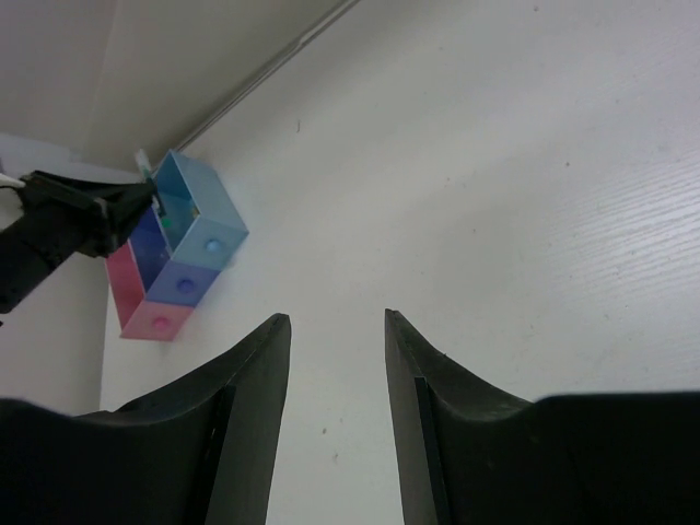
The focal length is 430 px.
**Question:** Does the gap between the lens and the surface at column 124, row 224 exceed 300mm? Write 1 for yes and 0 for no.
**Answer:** 1

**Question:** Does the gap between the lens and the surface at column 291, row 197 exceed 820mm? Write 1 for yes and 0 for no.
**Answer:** 0

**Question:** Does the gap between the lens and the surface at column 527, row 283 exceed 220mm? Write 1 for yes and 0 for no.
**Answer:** 1

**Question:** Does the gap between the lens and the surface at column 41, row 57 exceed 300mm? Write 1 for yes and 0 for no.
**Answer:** 1

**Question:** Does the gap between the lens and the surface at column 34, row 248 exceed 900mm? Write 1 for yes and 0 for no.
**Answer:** 0

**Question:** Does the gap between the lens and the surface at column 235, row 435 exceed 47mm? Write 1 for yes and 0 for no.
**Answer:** 1

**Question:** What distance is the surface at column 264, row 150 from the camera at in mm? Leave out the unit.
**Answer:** 595

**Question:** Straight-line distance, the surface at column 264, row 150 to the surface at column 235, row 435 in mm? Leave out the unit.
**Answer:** 559

